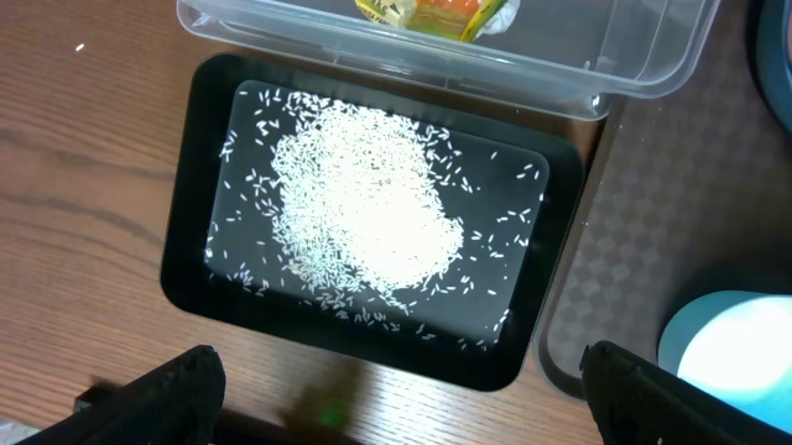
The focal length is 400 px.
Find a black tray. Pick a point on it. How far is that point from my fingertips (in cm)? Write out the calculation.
Where the fingertips would meet: pixel (394, 364), depth ≈ 9.5 cm
Black tray: pixel (483, 368), depth ≈ 31.2 cm
Ahead = object depth - fingertip depth = 31.2 - 9.5 = 21.7 cm
Right of the fingertips ≈ 6.7 cm
Down from the fingertips ≈ 8.0 cm
Straight-line distance = √(ahead² + right² + down²) = √(21.7² + 6.7² + 8.0²) = 24.1 cm
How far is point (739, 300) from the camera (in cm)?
27.4
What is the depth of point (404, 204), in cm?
30.9
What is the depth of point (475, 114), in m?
0.30
